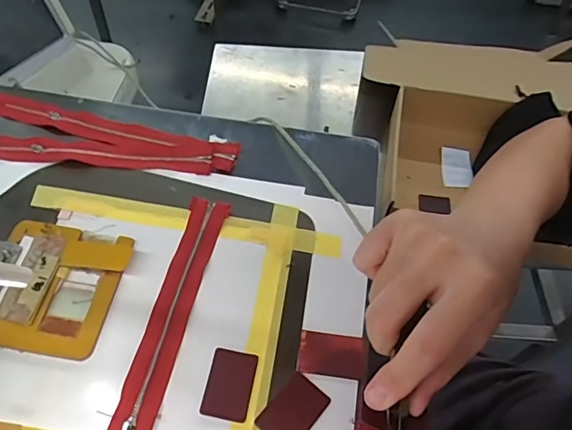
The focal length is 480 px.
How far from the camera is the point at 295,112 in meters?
0.932

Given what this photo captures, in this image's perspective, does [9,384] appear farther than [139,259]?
No

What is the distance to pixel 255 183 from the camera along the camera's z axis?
0.483 metres

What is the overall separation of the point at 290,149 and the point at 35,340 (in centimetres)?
29.5

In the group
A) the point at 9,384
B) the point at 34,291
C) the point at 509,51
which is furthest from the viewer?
the point at 509,51

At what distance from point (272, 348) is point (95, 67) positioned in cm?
57.3

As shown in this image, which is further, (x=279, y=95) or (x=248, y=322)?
(x=279, y=95)

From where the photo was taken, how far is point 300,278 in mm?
422

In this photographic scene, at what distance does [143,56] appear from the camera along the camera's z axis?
75.83 inches

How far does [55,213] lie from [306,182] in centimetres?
24.4

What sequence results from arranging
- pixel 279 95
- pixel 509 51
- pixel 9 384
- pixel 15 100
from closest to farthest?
pixel 9 384 → pixel 15 100 → pixel 279 95 → pixel 509 51

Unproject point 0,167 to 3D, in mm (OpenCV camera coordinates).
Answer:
(-289, -48, 476)

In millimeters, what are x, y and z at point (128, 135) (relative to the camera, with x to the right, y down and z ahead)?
(-171, -86, 514)

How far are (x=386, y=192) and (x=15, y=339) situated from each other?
0.535m

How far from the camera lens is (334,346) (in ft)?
1.279

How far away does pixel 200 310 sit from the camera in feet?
1.310

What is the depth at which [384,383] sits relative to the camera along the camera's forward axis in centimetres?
23.4

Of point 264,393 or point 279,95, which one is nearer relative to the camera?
point 264,393

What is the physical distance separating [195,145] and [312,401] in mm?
283

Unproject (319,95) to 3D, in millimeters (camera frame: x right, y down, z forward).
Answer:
(66, -235, 954)

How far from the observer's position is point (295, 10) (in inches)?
87.17

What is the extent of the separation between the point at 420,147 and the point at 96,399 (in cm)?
77.3

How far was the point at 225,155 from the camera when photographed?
49.9 centimetres
